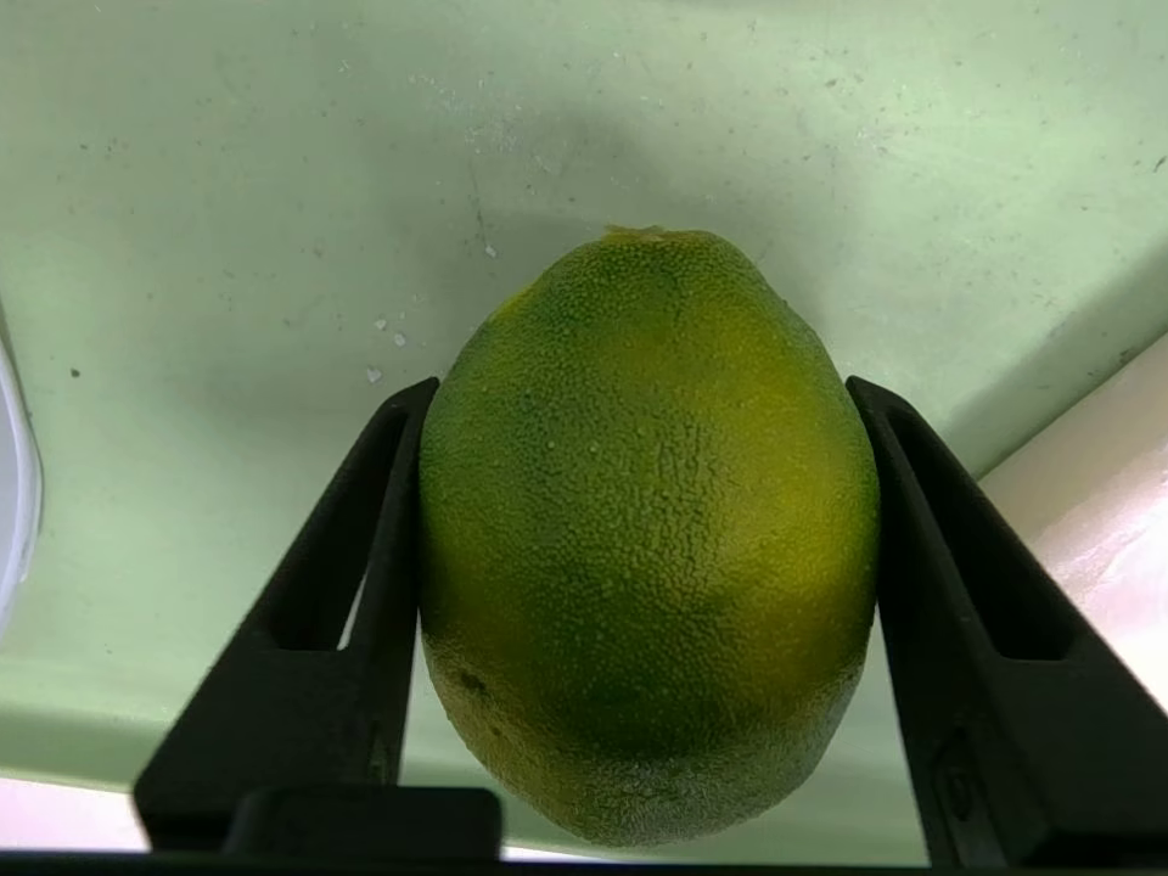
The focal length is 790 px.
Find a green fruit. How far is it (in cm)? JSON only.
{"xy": [651, 470], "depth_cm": 8.4}
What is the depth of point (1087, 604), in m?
0.117
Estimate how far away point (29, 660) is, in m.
0.163
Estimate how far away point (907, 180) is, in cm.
12.1
